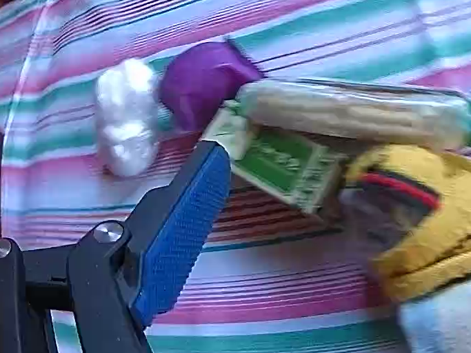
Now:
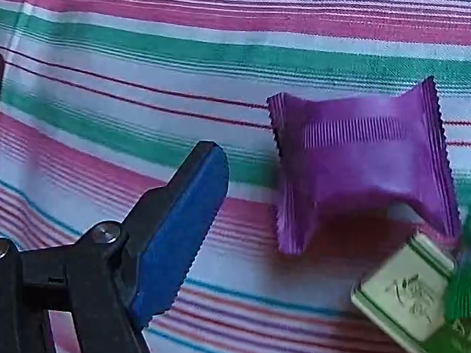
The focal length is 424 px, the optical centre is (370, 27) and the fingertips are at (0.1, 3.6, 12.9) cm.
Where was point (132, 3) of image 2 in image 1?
[84, 67]
